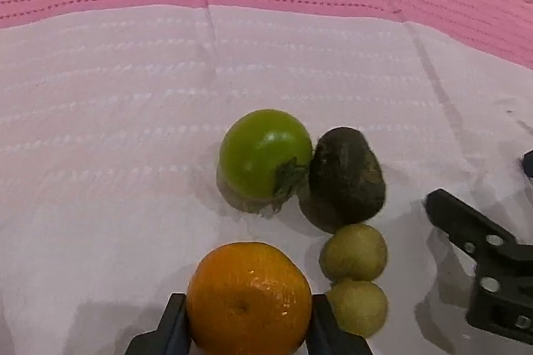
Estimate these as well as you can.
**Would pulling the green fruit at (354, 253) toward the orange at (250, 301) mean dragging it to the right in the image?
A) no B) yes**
A

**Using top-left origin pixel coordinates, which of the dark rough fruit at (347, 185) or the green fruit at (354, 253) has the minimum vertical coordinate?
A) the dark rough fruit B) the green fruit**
A

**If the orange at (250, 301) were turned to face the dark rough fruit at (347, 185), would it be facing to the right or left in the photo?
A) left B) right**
B

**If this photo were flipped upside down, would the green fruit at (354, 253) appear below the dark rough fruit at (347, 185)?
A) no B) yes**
A

